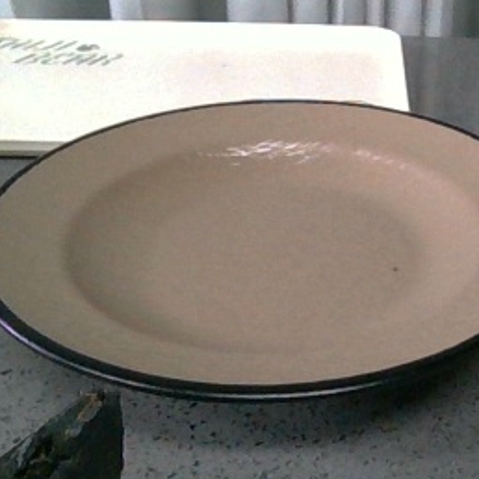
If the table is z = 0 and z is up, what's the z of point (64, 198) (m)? 0.043
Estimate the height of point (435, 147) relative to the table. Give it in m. 0.045
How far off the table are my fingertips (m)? 0.112
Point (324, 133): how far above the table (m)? 0.041
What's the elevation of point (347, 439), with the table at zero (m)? 0.000
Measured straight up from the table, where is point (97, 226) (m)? 0.034
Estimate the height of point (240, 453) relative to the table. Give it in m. 0.000
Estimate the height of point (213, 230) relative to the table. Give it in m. 0.020
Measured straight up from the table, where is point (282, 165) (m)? 0.030
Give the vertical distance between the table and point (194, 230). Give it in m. 0.021
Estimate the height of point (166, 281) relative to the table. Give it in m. 0.019
